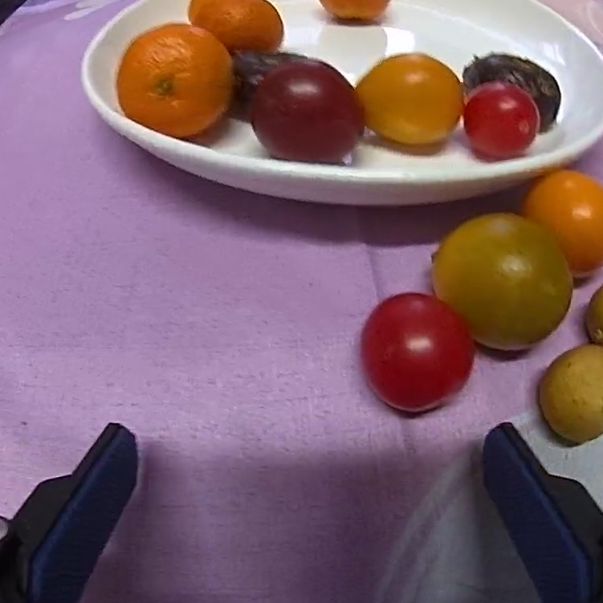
Input: Which of the dark purple round fruit at (304, 111) or the small red tomato at (416, 346) could be slid left, as the camera sees it, without getting any closer to the other?
Output: the dark purple round fruit
Input: To set a cup down right next to the orange tomato at (572, 205), which side of the image should it go on, right or left?
Output: right
